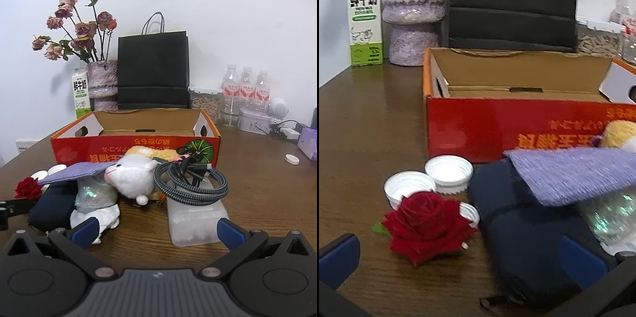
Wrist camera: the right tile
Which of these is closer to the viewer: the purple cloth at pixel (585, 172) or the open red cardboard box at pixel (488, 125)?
The purple cloth.
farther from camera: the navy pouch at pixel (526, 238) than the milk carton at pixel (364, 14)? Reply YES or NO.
NO.
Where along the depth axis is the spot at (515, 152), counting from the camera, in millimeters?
283 millimeters.
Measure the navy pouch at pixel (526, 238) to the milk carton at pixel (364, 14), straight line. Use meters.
0.592 meters.
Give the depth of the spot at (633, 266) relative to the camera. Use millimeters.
86 millimeters.
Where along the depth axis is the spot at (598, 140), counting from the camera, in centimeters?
31.4 centimeters.
